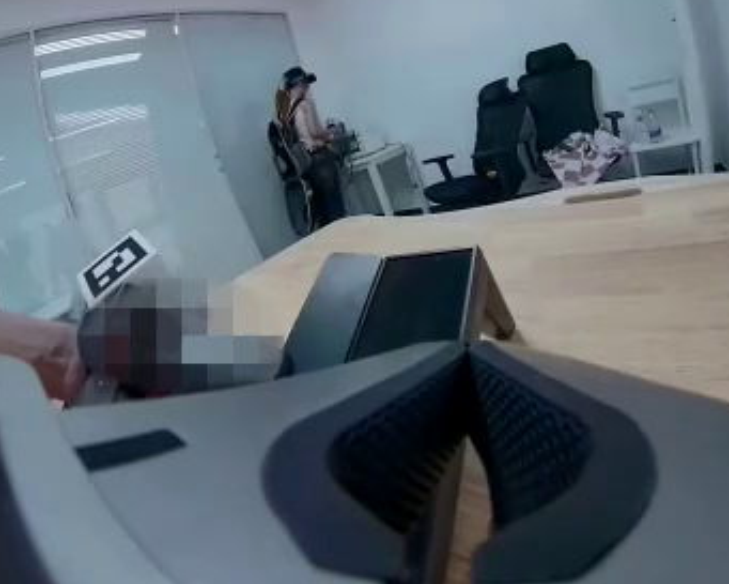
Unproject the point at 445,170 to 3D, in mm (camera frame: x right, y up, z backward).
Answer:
(554, 852, -2138)

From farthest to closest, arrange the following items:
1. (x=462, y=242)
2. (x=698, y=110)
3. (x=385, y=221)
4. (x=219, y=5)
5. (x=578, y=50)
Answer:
1. (x=219, y=5)
2. (x=578, y=50)
3. (x=698, y=110)
4. (x=385, y=221)
5. (x=462, y=242)

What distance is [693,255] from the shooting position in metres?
0.197

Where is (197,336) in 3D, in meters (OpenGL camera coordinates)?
(-0.100, -0.030, -0.205)

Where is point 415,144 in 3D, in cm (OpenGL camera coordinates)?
(41.1, 129.0, -265.1)

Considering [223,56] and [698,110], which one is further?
[223,56]

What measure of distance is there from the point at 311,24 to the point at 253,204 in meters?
1.917

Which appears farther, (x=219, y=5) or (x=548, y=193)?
(x=219, y=5)

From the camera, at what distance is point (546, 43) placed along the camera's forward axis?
1496 millimetres

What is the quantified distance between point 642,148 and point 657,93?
0.536 m

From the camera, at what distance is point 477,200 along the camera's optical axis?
183.2cm

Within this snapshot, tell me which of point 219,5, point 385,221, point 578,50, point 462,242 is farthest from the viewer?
point 219,5

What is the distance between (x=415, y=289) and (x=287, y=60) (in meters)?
3.450

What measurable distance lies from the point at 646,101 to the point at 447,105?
1542 millimetres

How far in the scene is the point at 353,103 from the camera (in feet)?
9.275

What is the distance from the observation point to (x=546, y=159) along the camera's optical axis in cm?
158.8

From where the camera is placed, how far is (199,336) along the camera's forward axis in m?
0.205

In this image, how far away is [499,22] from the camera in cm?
160.7

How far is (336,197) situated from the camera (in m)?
2.733

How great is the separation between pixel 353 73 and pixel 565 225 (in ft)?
9.909

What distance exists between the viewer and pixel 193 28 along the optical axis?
2115 millimetres

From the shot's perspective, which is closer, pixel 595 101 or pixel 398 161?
pixel 595 101

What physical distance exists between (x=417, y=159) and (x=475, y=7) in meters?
1.405
